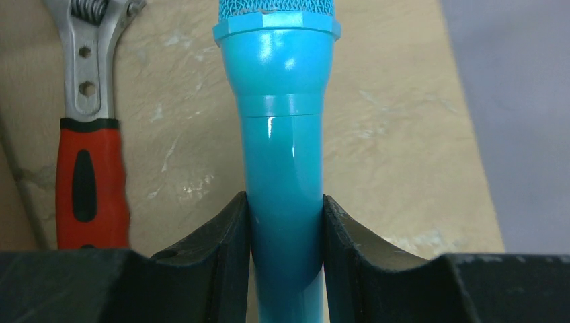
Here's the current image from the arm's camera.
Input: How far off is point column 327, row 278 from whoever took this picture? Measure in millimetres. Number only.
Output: 119
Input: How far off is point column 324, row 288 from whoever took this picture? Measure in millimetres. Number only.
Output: 136
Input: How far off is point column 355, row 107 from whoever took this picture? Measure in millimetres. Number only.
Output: 209
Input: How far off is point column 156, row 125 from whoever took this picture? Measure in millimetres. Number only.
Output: 186
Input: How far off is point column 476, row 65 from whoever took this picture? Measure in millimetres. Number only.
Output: 223
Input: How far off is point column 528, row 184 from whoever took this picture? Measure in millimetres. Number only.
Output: 228
